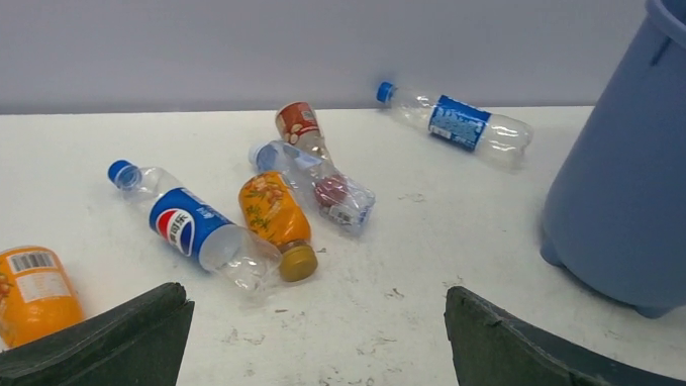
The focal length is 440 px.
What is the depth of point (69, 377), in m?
0.082
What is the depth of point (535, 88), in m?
0.749
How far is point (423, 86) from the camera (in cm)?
70.1
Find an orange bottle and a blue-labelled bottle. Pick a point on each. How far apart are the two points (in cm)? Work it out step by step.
Orange bottle: at (277, 220), depth ~ 45.8 cm
Blue-labelled bottle: at (229, 251), depth ~ 42.3 cm
Gap in the image plane ~ 5.2 cm
Depth gap = 45.8 - 42.3 = 3.5 cm
Total distance = sqrt(gap in the image plane**2 + depth gap**2) = sqrt(5.2**2 + 3.5**2) = 6.3 cm
